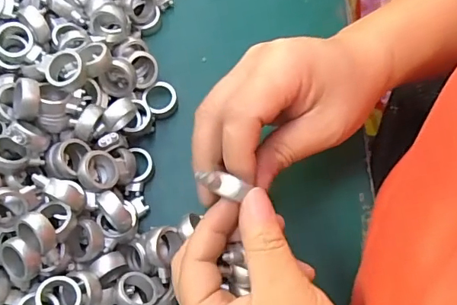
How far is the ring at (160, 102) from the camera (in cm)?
33.3
